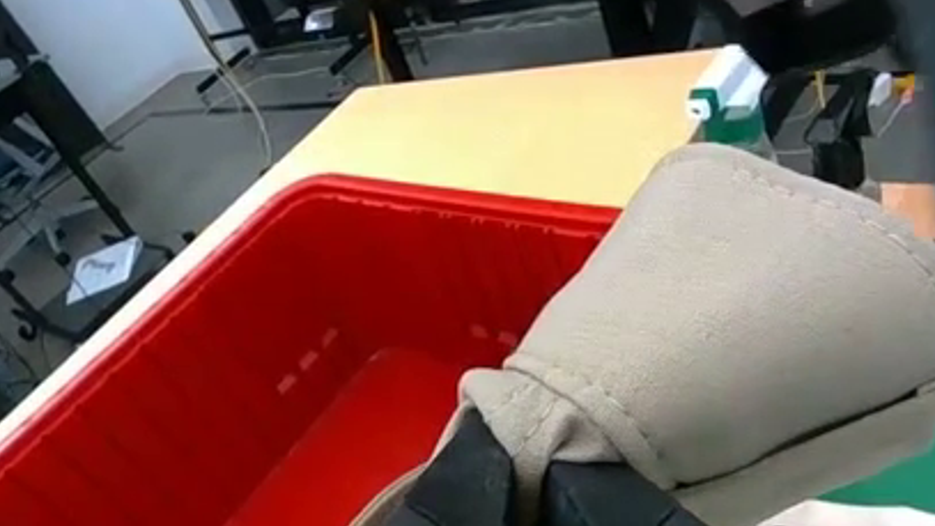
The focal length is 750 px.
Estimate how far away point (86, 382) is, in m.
0.565
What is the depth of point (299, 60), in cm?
474.7
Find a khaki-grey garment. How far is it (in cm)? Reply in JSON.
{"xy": [747, 331], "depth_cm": 9.5}
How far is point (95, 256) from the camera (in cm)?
327.4
